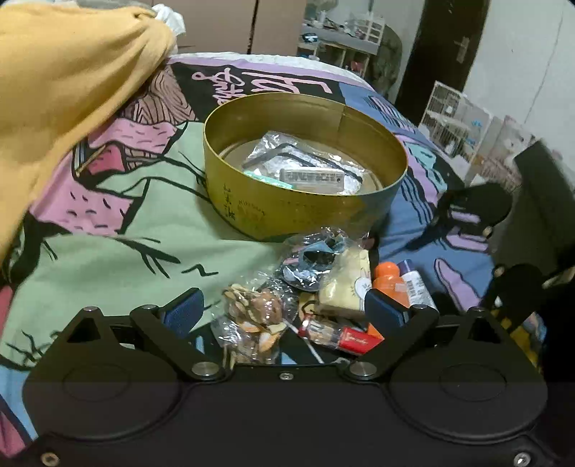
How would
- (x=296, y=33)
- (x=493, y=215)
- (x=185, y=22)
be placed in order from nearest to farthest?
(x=493, y=215) → (x=185, y=22) → (x=296, y=33)

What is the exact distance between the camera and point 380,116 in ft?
1.996

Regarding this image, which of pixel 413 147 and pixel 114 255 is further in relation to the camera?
pixel 413 147

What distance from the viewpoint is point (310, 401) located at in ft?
0.161

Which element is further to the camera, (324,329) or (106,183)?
(106,183)

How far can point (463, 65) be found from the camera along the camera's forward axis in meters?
1.745

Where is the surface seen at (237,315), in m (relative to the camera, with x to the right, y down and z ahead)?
(-0.040, 0.073, 0.207)

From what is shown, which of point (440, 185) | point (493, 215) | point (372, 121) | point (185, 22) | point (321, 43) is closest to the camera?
point (493, 215)

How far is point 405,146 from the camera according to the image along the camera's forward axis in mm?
525

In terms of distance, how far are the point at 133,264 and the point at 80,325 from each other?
0.157 metres

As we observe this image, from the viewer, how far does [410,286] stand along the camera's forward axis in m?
0.262

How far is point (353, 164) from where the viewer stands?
0.410m

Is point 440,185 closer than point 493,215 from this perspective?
No

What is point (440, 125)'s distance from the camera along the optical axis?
1692mm

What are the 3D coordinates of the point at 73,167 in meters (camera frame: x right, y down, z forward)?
(-0.322, -0.089, 0.306)

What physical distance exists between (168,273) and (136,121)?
1.147 ft

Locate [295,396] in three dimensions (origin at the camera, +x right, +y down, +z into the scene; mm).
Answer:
(2, 38, 50)

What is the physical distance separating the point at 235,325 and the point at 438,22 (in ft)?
10.423

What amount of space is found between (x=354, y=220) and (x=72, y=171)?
398mm

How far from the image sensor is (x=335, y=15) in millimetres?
2184

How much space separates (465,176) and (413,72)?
5.489 ft

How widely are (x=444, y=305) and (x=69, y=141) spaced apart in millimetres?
566

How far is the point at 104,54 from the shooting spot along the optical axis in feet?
1.044
